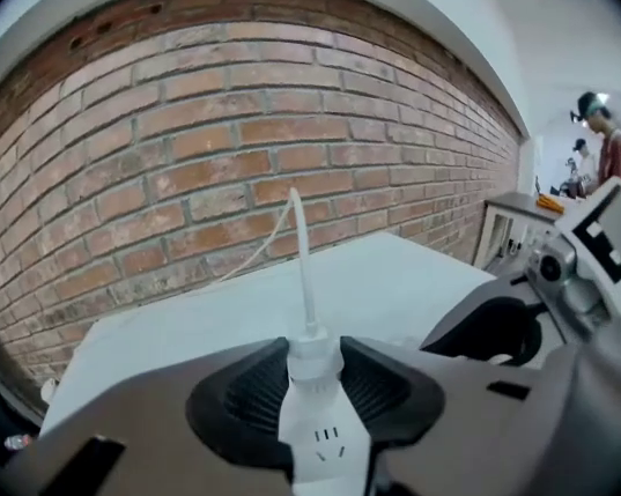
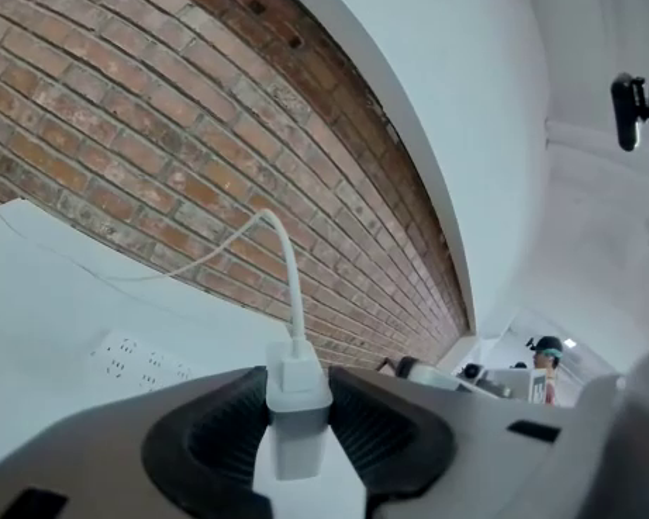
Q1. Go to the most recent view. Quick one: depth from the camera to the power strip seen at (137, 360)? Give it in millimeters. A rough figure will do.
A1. approximately 209 mm

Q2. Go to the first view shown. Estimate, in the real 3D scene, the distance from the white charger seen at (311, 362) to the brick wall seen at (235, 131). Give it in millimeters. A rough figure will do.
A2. approximately 365 mm

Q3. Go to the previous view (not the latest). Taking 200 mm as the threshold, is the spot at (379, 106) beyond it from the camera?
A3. yes

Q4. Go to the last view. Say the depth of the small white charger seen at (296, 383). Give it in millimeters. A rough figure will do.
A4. approximately 93 mm

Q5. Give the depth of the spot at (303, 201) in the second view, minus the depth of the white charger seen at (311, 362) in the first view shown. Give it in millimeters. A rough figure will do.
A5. 463 mm

